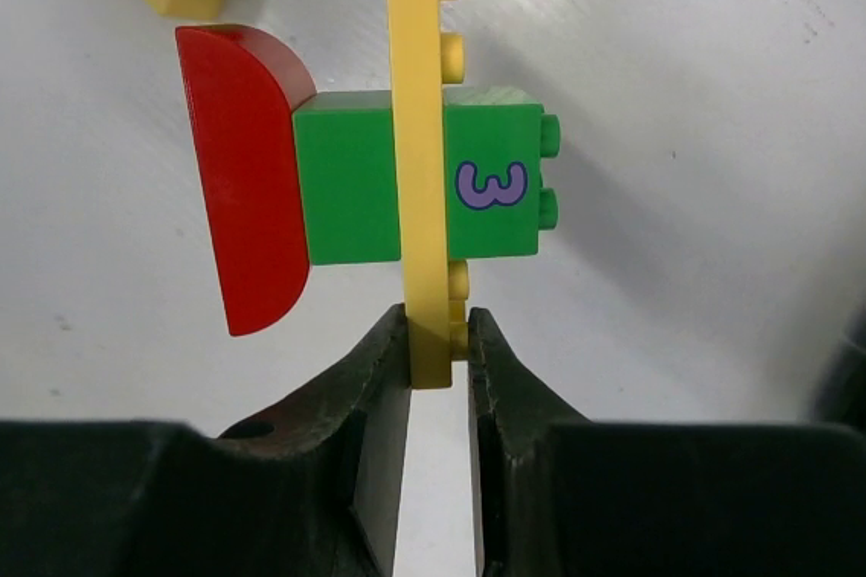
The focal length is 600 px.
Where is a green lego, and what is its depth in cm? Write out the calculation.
Pixel: (343, 127)
Opposite edges: (301, 180), (394, 174)
Apparent size = √((394 - 301)² + (180 - 174)²) = 93 px
Physical size ≈ 1.8 cm
Distance = focal length · physical size / apparent size = 600 · 1.8 / 93 = 11.6 cm
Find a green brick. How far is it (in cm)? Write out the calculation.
Pixel: (496, 127)
Opposite edges: (445, 173), (540, 173)
Apparent size = 540 - 445 = 95 px
Physical size ≈ 1.9 cm
Distance = focal length · physical size / apparent size = 600 · 1.9 / 95 = 12.0 cm
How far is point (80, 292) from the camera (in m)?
0.28
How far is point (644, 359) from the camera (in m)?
0.24
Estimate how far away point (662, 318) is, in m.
0.23
